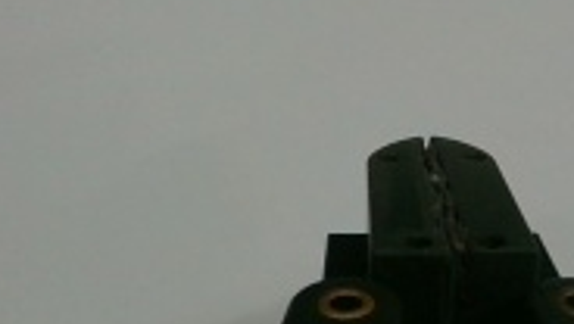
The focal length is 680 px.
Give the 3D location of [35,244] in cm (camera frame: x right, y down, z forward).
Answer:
(-6.6, 2.2, 18.8)

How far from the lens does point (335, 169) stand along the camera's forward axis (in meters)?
0.201

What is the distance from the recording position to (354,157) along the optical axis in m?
0.204

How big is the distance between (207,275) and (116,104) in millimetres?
75

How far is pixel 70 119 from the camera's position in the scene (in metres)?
0.221

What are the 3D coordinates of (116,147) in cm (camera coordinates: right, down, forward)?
(-5.0, -0.4, 21.2)

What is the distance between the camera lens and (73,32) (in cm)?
25.3

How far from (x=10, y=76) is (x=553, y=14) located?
19.6cm

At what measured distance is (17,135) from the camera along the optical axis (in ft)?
0.713

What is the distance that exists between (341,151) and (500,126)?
0.052 meters

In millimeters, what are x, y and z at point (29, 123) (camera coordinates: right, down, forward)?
(-79, -12, 221)

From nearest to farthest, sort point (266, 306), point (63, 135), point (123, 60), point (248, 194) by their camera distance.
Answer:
1. point (266, 306)
2. point (248, 194)
3. point (63, 135)
4. point (123, 60)

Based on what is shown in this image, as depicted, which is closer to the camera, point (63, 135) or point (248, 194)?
point (248, 194)

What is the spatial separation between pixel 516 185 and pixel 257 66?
9.6 centimetres

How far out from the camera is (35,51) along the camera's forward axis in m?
0.246

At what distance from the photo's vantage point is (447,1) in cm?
25.8

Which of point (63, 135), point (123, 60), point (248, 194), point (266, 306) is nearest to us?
point (266, 306)

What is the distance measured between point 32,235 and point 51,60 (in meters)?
0.076

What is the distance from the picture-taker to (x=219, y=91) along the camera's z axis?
0.747 ft

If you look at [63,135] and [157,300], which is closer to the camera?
[157,300]

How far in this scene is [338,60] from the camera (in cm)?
23.6

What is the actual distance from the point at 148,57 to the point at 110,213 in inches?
2.72

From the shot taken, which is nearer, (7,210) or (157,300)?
(157,300)
